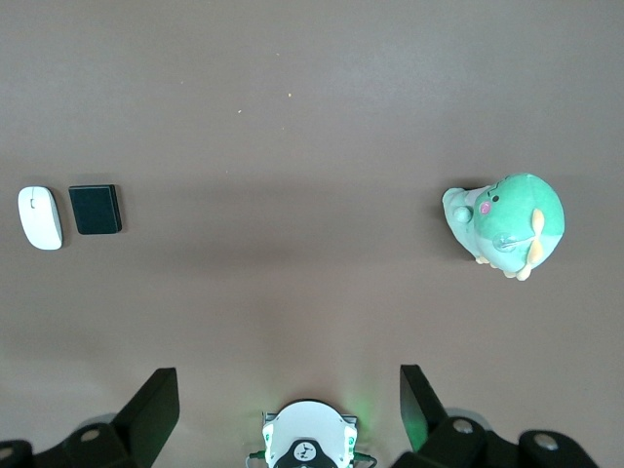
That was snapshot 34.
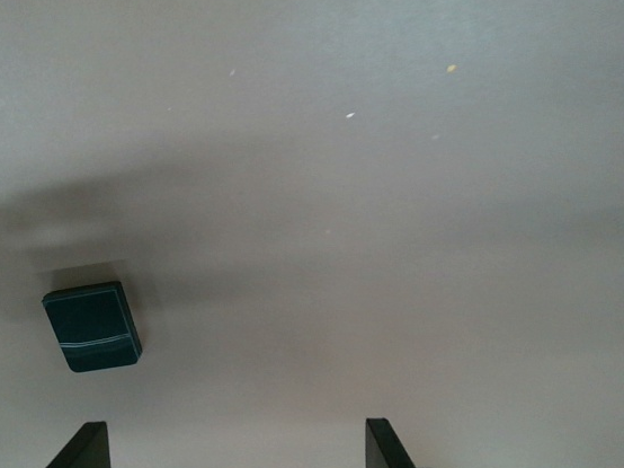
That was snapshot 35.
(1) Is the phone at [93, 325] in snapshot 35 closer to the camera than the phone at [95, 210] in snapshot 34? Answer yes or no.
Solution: yes
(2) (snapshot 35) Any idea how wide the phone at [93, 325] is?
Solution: approximately 7.4 centimetres
